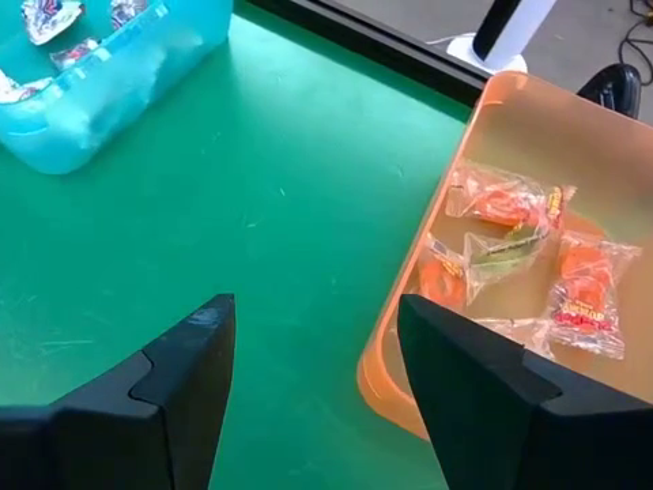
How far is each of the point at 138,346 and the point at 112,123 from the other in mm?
128

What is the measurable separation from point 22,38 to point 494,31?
4.885ft

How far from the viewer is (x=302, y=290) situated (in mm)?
235

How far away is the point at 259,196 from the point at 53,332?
128mm

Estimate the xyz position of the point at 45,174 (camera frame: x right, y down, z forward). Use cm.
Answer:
(-16.0, -4.0, 23.8)

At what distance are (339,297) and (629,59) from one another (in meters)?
2.129

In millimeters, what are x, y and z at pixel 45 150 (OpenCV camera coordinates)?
(-143, -48, 212)

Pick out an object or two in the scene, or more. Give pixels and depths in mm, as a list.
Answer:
- orange bin [615, 177]: 264 mm

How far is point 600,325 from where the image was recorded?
0.239 meters

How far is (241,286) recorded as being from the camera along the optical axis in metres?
0.230

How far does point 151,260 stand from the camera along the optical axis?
227 mm

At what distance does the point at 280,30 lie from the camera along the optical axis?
0.325 metres

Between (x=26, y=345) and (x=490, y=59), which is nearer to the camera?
(x=26, y=345)

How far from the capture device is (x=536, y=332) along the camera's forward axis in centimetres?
24.4

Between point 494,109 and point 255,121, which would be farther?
point 255,121

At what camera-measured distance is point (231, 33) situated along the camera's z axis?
315 millimetres

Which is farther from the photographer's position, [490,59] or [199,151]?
[490,59]

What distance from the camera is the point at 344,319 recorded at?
23.2cm
